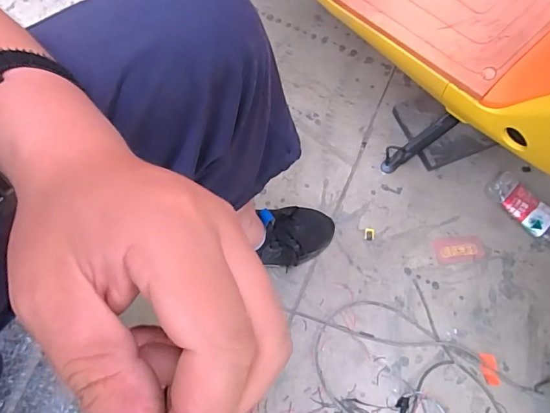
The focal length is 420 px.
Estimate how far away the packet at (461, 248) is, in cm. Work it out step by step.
Endpoints: (434, 252), (483, 245)
Actual size: about 9.1 cm
Size in pixels = sqrt((483 - 434)^2 + (252 - 245)^2) = 49 px
Distance = focal length * actual size / size in pixels = 420 * 9.1 / 49 = 78.0 cm
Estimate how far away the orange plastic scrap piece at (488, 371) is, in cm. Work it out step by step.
Endpoints: (486, 353), (492, 386)
Actual size: about 5.5 cm
Size in pixels = sqrt((492 - 486)^2 + (386 - 353)^2) = 34 px
Distance = focal length * actual size / size in pixels = 420 * 5.5 / 34 = 67.9 cm
